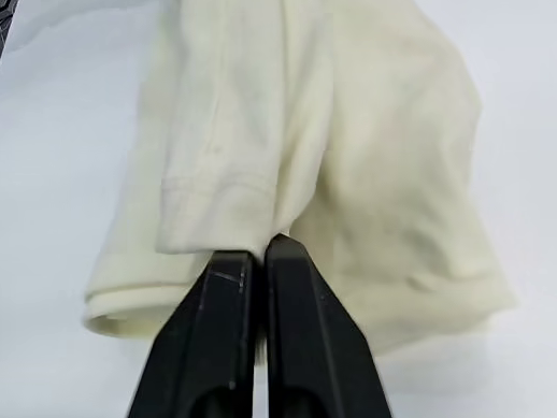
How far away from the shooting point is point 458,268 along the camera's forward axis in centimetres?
11.3

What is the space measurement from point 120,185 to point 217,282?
0.147m

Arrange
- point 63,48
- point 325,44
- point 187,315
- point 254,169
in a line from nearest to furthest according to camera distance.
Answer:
1. point 187,315
2. point 254,169
3. point 325,44
4. point 63,48

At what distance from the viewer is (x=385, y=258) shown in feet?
0.388

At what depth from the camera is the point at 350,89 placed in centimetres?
13.8

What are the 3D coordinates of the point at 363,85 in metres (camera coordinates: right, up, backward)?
(0.035, 0.051, -0.139)

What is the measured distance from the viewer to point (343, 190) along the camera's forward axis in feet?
0.404

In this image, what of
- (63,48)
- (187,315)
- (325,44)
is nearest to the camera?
(187,315)

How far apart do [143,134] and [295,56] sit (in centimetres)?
11.6

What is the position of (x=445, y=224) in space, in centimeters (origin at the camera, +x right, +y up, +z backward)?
(5.8, -0.5, -11.7)

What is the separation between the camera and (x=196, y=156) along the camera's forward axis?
0.320ft

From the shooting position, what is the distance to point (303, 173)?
0.350 feet

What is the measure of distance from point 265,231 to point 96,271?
0.118 meters

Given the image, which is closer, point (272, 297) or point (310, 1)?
point (272, 297)

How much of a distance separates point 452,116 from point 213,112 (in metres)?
0.093

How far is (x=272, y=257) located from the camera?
7.5 cm

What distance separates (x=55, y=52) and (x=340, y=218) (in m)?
0.282

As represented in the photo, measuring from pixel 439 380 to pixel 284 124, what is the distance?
3.85 inches

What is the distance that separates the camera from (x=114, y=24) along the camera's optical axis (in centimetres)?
25.1

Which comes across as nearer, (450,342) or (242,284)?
(242,284)

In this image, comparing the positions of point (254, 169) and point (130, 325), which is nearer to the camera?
point (254, 169)

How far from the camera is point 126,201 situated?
18.0 cm

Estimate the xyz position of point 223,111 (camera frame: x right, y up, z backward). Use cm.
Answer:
(-1.8, 3.1, -10.5)
